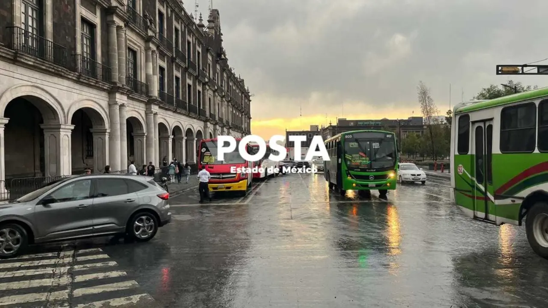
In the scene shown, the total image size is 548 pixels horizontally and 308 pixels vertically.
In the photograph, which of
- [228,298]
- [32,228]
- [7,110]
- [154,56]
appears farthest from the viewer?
[154,56]

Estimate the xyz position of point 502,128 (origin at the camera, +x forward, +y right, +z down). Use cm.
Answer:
(827, 478, -54)

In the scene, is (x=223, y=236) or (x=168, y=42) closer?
(x=223, y=236)

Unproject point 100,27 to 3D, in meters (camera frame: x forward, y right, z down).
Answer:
(22.08, -9.69, -7.08)

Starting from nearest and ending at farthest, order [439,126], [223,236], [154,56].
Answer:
[223,236] → [154,56] → [439,126]

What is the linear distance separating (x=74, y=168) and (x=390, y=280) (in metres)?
22.0

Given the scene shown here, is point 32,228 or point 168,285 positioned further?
point 32,228

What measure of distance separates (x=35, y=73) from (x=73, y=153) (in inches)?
328

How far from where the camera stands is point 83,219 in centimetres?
865

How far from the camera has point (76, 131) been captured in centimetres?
2373

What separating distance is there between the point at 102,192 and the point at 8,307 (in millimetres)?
3998

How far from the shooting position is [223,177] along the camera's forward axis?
1928 centimetres

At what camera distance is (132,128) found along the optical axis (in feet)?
93.4

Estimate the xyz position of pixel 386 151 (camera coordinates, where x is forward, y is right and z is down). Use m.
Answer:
(17.55, 5.02, -0.12)

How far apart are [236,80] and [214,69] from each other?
68.2 ft

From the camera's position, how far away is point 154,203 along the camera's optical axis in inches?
376

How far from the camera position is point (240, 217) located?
42.8 ft

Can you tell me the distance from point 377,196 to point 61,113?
15.1 meters

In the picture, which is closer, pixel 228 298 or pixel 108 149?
pixel 228 298

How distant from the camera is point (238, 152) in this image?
2056cm

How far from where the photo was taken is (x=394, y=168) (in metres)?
17.4

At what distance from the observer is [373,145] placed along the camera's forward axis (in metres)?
17.6

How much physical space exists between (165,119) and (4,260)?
25.3 meters
